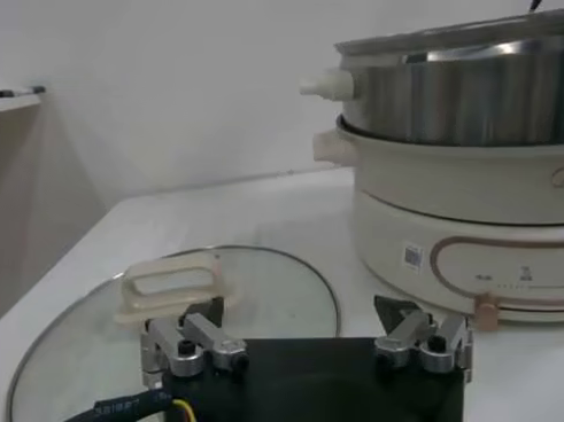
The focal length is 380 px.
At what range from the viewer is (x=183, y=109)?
668 mm

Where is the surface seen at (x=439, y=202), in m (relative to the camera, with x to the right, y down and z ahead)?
(0.113, -0.006, 0.274)

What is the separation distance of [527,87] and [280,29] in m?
0.487

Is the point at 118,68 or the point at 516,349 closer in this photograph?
the point at 516,349

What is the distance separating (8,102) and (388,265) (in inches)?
23.57

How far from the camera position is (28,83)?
2.108 feet

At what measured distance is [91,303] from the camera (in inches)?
15.61

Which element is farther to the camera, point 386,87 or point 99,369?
point 99,369

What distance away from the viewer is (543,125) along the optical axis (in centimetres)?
22.0

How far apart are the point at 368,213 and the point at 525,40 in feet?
0.576

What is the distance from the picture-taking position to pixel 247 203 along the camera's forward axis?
61.3 centimetres

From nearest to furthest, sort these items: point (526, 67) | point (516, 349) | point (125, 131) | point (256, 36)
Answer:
point (526, 67)
point (516, 349)
point (256, 36)
point (125, 131)

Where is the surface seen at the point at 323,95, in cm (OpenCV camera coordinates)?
(3.5, -9.7, 32.0)

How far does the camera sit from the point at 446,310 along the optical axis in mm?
306

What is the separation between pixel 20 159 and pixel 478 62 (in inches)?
30.01

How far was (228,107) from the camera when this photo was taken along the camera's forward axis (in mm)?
669

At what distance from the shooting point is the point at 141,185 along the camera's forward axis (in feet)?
2.363

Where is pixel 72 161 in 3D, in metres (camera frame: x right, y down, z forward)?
(-0.389, -0.093, 0.698)

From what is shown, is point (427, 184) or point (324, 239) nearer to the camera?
point (427, 184)

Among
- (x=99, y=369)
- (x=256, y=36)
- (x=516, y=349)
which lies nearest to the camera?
(x=516, y=349)

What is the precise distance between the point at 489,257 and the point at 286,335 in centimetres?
16.7

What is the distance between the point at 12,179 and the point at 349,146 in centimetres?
68.3

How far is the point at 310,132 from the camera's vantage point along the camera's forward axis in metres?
0.689
